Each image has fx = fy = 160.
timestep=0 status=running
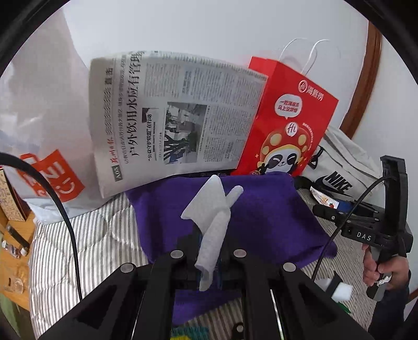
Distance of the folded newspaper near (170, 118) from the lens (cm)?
22.0 cm.
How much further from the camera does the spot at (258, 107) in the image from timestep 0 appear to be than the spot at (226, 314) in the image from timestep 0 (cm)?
8.4 cm.
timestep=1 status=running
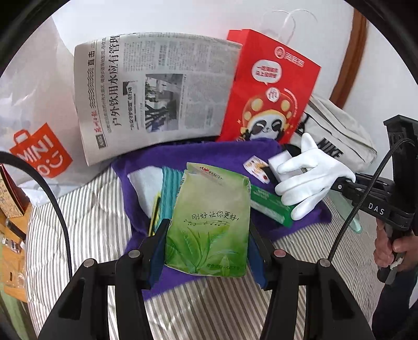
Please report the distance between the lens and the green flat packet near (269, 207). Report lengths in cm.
24.5 cm.
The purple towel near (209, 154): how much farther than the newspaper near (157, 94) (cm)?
9.7 cm.
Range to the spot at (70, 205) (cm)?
20.3 cm.
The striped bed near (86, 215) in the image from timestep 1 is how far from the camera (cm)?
20.3 cm.
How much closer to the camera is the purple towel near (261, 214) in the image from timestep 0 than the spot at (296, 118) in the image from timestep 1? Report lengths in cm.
4.8 cm.
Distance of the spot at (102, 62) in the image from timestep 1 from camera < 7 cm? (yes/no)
No.
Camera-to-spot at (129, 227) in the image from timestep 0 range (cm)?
23.3 cm.
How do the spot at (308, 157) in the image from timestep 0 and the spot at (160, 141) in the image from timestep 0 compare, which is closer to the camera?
The spot at (160, 141) in the image from timestep 0.
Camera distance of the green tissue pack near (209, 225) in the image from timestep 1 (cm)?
9.7 cm.
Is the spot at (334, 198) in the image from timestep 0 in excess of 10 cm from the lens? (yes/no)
Yes.
